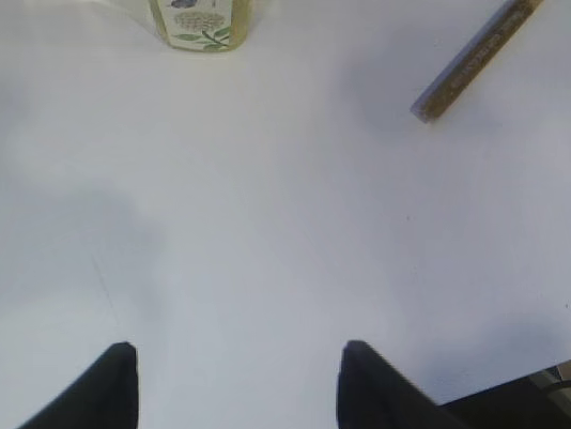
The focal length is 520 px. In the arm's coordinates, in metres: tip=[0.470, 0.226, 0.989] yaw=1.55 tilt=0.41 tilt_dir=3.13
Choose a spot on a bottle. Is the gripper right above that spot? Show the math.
Bottle: at (197, 26)
Where the gripper would land: (234, 303)
Offset right in the image ≈ -0.023 m
Offset up in the image ≈ 0.159 m
Image right, in the arm's axes = (cos(yaw), sin(yaw)) = (cos(1.55), sin(1.55)) = (0.021, 1.000)
Image up, in the arm's axes = (-sin(yaw), cos(yaw)) = (-1.000, 0.021)
Move = offset right × image right + offset up × image up = -0.023 × (0.021, 1.000) + 0.159 × (-1.000, 0.021) = (-0.159, -0.020) m
Target = tip + move = (0.470, 0.226) + (-0.159, -0.020) = (0.311, 0.206) m
Distance to move = √((-0.159)² + (-0.020)²) = 0.160 m
Lined up (within 0.02 m)? 0.160 ≥ 0.02, so no
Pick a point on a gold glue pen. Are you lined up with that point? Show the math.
Gold glue pen: at (510, 18)
Where the gripper would land: (234, 303)
Offset right in the image ≈ 0.171 m
Offset up in the image ≈ 0.182 m
Image right, in the arm's axes = (cos(yaw), sin(yaw)) = (cos(1.55), sin(1.55)) = (0.021, 1.000)
Image up, in the arm's axes = (-sin(yaw), cos(yaw)) = (-1.000, 0.021)
Move = offset right × image right + offset up × image up = 0.171 × (0.021, 1.000) + 0.182 × (-1.000, 0.021) = (-0.178, 0.175) m
Target = tip + move = (0.470, 0.226) + (-0.178, 0.175) = (0.292, 0.401) m
Distance to move = √((-0.178)² + 0.175²) = 0.250 m
Lined up (within 0.02 m)? 0.250 ≥ 0.02, so no
